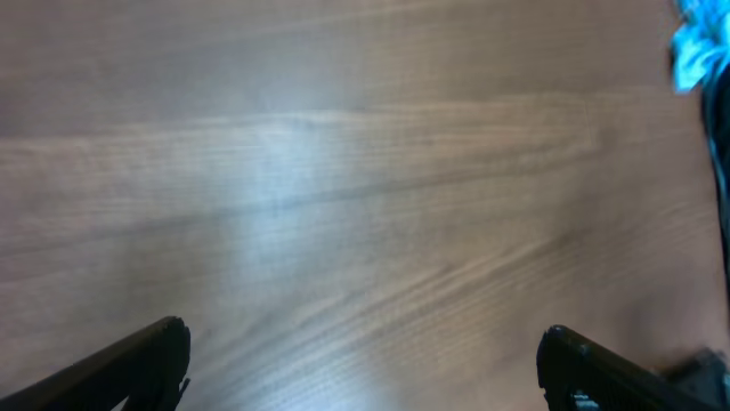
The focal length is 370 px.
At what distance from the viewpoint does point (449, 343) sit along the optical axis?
1.204 ft

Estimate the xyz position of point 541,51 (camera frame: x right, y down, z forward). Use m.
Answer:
(0.205, -0.181, 0.432)

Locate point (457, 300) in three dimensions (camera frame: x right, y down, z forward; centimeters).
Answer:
(9.2, 9.5, 37.3)

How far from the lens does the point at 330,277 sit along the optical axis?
0.328 metres

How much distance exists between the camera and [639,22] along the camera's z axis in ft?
1.640

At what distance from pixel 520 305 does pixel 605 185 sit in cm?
19.4

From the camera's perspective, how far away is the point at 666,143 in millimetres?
506

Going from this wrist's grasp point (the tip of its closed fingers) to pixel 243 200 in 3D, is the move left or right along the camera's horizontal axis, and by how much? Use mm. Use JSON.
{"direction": "left", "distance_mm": 101}

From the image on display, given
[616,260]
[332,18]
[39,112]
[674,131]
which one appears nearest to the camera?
[39,112]

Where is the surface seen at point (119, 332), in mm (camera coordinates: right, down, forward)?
(-182, 93, 269)

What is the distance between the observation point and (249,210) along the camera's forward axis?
0.306 m

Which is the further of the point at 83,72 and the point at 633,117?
the point at 633,117

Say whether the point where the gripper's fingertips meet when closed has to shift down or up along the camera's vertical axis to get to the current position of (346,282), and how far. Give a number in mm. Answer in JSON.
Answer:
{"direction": "down", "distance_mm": 34}

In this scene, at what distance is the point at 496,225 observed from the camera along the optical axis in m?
0.395

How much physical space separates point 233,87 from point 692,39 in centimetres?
63.0

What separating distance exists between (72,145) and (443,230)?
0.315m

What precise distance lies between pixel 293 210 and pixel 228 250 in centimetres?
6.2

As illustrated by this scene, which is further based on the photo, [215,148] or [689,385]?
[689,385]

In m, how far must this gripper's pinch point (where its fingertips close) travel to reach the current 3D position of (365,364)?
0.264

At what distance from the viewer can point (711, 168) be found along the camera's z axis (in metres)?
0.539

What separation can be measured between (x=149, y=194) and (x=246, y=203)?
7.1 centimetres

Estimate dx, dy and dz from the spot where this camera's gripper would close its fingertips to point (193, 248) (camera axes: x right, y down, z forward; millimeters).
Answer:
(-135, -1, 195)

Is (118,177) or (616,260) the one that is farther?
(616,260)

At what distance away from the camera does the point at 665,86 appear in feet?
1.680

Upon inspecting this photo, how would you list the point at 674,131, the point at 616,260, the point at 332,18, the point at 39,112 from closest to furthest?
the point at 39,112
the point at 332,18
the point at 616,260
the point at 674,131

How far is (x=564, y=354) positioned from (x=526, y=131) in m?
0.379

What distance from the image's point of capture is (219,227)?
297 millimetres
